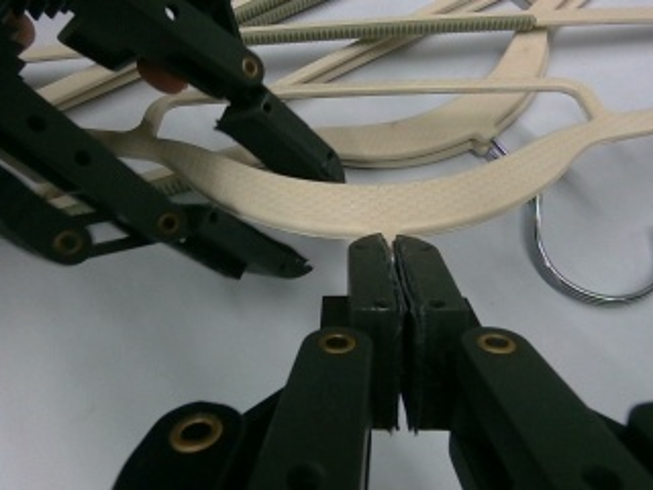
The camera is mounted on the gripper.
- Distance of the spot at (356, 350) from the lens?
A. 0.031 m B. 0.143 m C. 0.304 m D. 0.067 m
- D
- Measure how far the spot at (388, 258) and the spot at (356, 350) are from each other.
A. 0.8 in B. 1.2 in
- B
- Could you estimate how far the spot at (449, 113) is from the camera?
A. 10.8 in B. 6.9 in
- B
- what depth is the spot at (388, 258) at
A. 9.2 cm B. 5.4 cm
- A
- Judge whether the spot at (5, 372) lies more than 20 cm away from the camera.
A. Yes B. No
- B
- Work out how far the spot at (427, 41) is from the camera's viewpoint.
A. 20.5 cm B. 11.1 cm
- A
